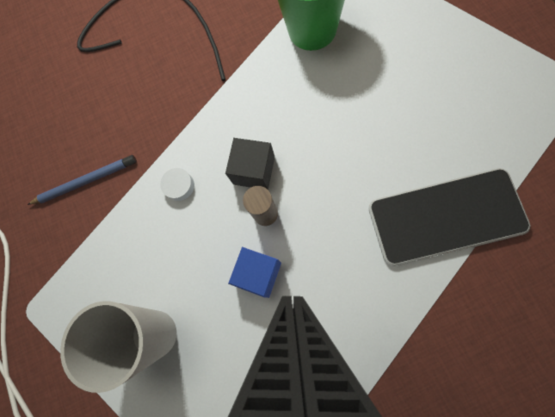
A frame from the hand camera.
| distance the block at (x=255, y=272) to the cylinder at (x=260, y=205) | 6.3 centimeters. |
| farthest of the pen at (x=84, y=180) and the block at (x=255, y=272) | The pen. |
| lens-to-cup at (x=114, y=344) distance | 35.5 centimeters. |
